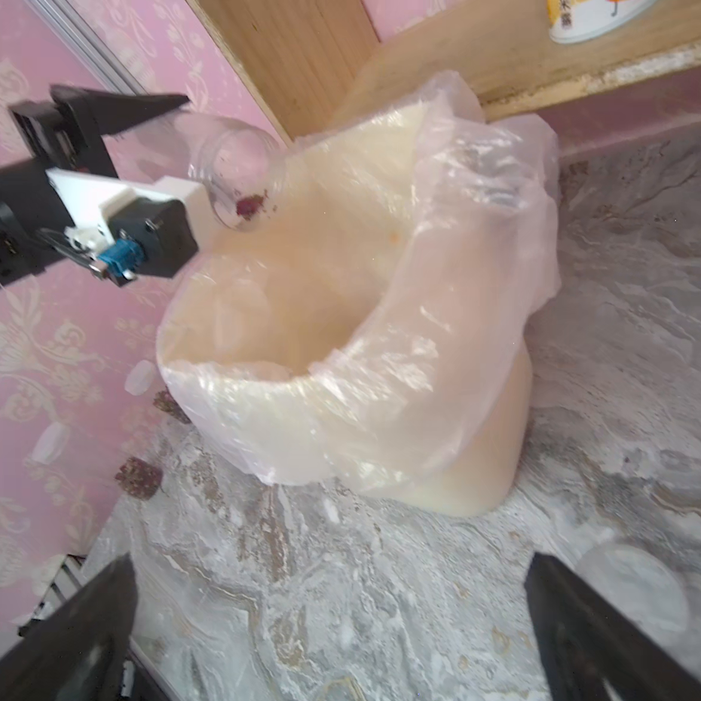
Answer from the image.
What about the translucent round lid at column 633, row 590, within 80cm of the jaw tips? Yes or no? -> Yes.
